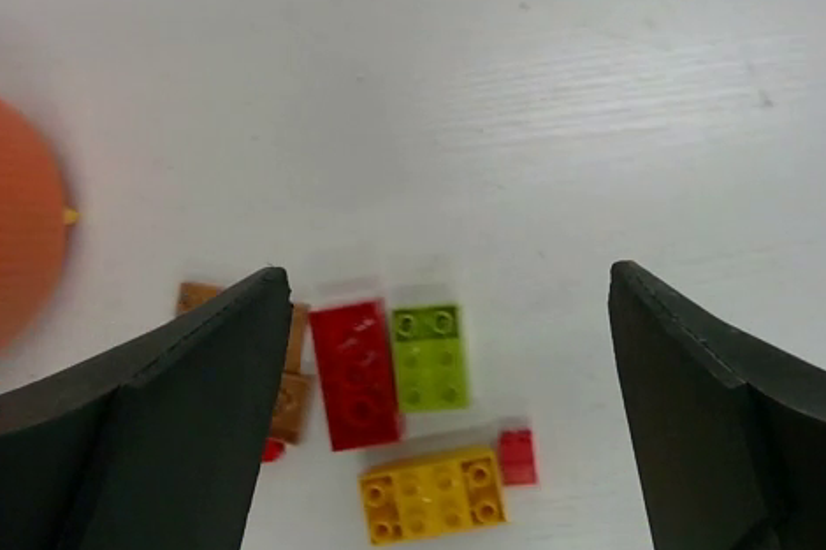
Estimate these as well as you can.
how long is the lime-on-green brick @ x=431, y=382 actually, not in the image Probably 46 millimetres.
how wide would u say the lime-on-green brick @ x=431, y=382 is Close to 31 millimetres.
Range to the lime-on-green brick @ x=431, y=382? The depth is 310 millimetres.
